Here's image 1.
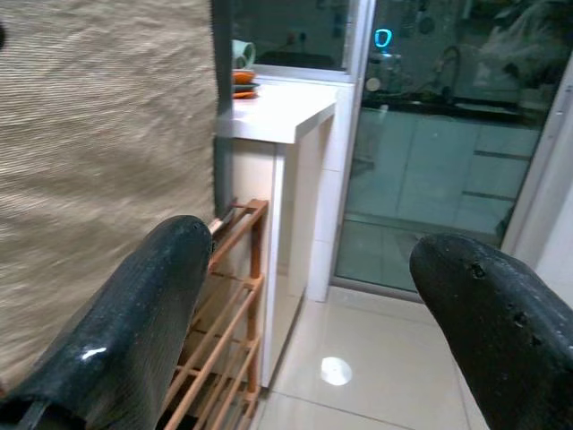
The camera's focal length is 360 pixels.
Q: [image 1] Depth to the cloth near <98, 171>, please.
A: It's about 29.3 centimeters away.
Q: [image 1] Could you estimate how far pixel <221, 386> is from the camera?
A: Around 74.1 centimeters.
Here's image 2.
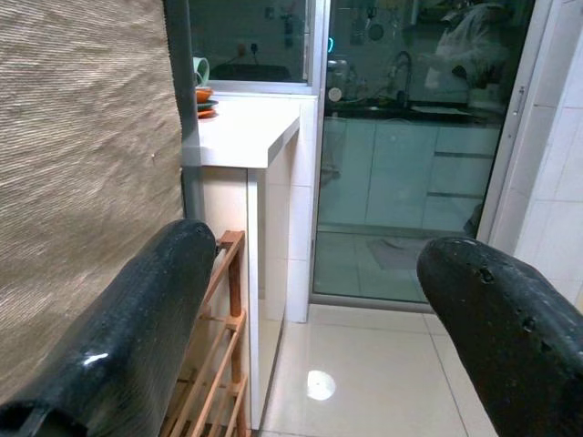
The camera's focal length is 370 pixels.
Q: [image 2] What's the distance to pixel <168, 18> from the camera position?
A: About 37.1 centimeters from the camera.
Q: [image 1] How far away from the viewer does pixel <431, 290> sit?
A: Roughly 9.2 centimeters from the viewpoint.
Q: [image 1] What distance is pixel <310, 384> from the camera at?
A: It's about 97.2 centimeters away.
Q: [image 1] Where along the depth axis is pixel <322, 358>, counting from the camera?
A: 103.7 centimeters, roughly.
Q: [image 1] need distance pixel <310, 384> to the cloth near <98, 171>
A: Best guess: 87.3 centimeters.
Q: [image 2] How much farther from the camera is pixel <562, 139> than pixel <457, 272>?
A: That's about 84.3 centimeters.
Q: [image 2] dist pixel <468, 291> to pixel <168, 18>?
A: Roughly 39.6 centimeters in a straight line.
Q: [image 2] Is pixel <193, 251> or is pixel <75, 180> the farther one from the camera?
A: Pixel <75, 180>.
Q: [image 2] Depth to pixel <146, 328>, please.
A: 6.1 centimeters, roughly.
